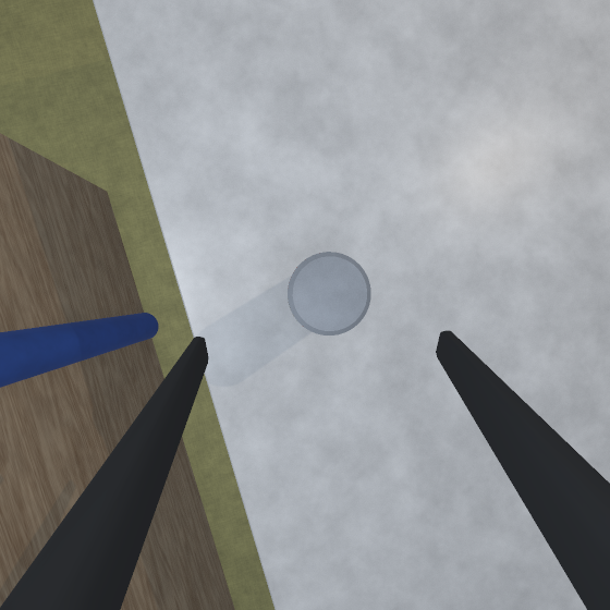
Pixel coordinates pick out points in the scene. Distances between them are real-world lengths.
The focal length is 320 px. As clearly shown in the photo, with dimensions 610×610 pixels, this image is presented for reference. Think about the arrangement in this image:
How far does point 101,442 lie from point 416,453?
0.66m

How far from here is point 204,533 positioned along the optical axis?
1.04 meters

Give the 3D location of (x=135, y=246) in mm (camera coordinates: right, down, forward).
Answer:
(-548, -189, 1048)

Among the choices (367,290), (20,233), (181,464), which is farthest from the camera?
(181,464)

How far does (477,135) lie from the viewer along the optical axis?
0.37 metres

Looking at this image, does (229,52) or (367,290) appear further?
(229,52)

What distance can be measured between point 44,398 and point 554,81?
89.6cm

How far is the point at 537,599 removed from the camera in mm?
398

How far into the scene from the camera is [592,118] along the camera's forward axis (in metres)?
0.38

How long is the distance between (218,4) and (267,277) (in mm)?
302

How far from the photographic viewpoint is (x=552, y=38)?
0.37 meters

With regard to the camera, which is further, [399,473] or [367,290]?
[399,473]

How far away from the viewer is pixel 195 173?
1.185 ft

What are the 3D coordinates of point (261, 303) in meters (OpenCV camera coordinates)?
(-0.049, -0.002, 0.370)

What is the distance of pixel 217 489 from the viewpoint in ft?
3.58

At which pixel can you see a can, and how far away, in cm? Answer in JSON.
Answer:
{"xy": [329, 293], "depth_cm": 25.0}

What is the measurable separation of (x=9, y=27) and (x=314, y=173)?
52.54 inches

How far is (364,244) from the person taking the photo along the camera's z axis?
37.2 centimetres
